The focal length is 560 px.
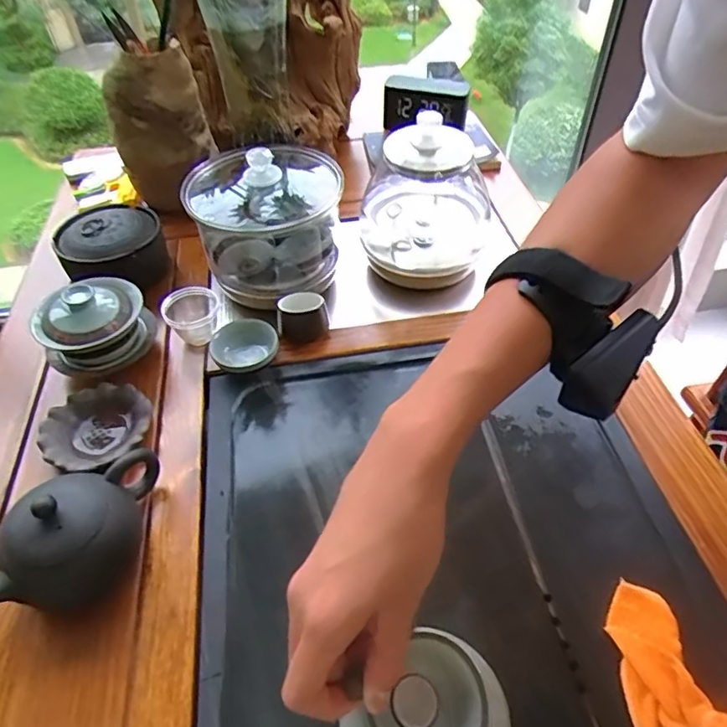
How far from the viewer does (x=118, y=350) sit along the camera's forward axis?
527 millimetres

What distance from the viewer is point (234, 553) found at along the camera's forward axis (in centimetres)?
42.8

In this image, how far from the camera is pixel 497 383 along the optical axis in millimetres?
299

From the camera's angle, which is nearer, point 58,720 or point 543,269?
point 543,269

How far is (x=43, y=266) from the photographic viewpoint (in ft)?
2.62

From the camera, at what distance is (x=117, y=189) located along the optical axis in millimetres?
775

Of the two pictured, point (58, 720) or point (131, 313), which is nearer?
point (58, 720)

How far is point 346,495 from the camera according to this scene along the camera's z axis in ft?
0.98

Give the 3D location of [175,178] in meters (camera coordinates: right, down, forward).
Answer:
(-0.240, -0.235, 0.711)

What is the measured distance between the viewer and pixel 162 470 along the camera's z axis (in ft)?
1.54

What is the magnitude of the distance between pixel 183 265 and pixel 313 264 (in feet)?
0.65

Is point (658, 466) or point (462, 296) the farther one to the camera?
point (462, 296)

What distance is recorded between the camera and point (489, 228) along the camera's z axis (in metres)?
0.61

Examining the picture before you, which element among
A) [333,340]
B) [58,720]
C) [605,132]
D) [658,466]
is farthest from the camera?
[605,132]

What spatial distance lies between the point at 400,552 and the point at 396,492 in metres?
0.03

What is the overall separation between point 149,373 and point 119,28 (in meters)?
0.36

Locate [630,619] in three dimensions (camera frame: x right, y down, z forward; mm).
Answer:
(184, 177, 385)

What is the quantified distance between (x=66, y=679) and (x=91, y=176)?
2.281ft

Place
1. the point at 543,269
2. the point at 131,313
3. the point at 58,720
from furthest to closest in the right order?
1. the point at 131,313
2. the point at 58,720
3. the point at 543,269

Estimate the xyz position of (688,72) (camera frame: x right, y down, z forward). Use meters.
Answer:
(0.165, -0.148, 0.283)

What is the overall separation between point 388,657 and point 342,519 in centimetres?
7.0

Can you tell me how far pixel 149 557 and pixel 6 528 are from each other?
98 mm

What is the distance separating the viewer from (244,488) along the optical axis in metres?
0.46
